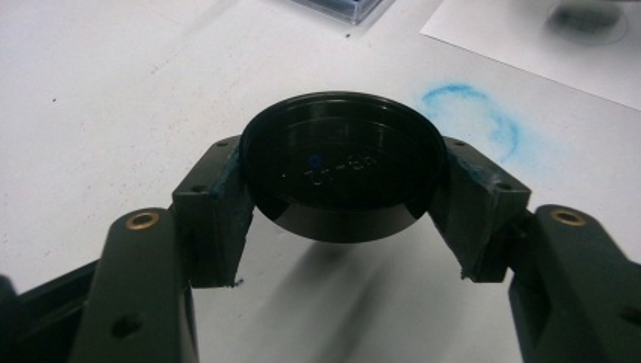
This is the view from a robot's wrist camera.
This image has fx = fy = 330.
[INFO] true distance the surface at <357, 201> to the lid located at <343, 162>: 14 mm.
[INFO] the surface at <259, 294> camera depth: 124 mm.
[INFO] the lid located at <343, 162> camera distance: 96 mm.
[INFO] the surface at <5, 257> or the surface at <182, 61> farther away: The surface at <182, 61>.
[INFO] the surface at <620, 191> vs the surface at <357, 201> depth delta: 45 mm.
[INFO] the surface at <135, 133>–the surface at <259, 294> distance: 105 mm.
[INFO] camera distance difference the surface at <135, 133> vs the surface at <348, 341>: 50 mm.
